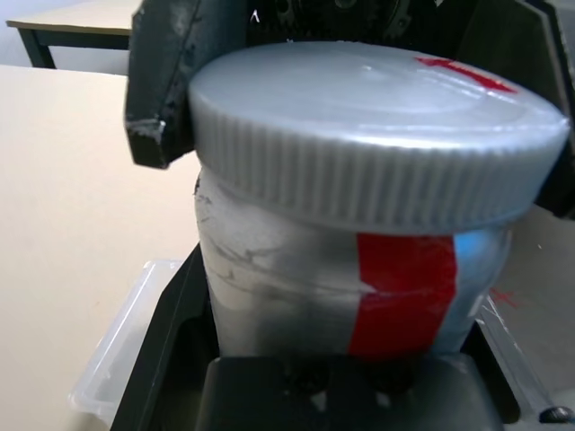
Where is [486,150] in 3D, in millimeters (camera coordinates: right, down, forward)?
(26, -9, 48)

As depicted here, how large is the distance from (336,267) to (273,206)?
14 millimetres

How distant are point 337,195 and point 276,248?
0.014 meters

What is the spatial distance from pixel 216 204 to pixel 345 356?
3.5 centimetres

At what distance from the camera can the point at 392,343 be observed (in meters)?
0.062

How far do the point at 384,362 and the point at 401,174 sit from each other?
0.114 feet

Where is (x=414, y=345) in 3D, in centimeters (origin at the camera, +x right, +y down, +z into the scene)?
(2.2, 2.3, 6.4)

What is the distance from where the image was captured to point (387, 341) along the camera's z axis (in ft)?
0.204

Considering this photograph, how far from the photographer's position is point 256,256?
0.194 feet

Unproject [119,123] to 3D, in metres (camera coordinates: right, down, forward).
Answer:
(-0.265, -0.143, 0.539)

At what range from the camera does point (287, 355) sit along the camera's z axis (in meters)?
0.065

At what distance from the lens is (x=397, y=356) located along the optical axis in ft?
0.211

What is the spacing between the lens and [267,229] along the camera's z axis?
2.25 inches

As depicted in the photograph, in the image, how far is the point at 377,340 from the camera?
0.062 m

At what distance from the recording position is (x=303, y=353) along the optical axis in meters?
0.064

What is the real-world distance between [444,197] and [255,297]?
0.035 m

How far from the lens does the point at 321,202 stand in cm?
5.2

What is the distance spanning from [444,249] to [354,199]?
0.69 inches
